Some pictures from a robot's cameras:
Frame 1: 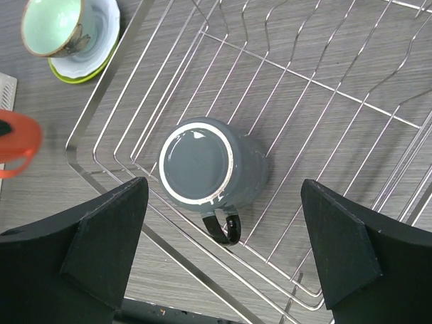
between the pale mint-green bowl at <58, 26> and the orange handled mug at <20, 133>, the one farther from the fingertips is the pale mint-green bowl.
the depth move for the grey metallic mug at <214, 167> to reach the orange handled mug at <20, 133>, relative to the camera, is farther
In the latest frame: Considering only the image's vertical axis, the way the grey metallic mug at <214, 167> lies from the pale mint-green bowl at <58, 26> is down.
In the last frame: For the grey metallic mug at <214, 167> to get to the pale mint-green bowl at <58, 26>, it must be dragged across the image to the left.
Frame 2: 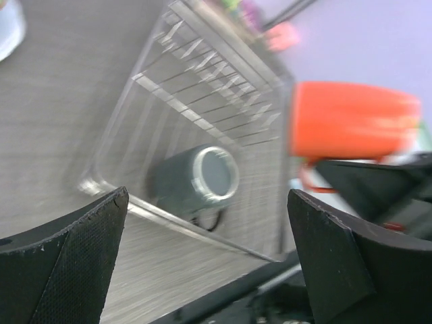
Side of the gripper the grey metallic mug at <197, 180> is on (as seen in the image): left
